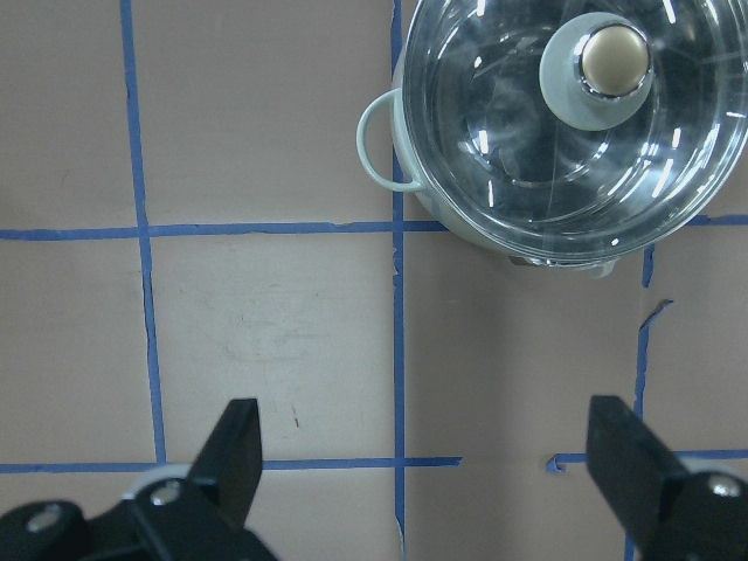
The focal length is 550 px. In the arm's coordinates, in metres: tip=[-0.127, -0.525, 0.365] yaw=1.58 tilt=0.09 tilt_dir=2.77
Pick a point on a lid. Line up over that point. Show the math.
Lid: pixel (577, 125)
Spot straight below the gripper: (392, 271)
Gap right in the image ≈ 0.111 m
Gap up in the image ≈ 0.108 m
Image right, in the arm's axes = (cos(yaw), sin(yaw)) = (cos(1.58), sin(1.58)) = (-0.009, 1.000)
Image up, in the arm's axes = (-sin(yaw), cos(yaw)) = (-1.000, -0.009)
Move = gap right * image right + gap up * image up = 0.111 * (-0.009, 1.000) + 0.108 * (-1.000, -0.009) = (-0.109, 0.110) m
Goal = tip + move = (-0.127, -0.525) + (-0.109, 0.110) = (-0.236, -0.415) m
Length of the move = sqrt((-0.109)^2 + 0.110^2) = 0.155 m
Lined up before moving (within 0.02 m)? 0.155 >= 0.02, so no
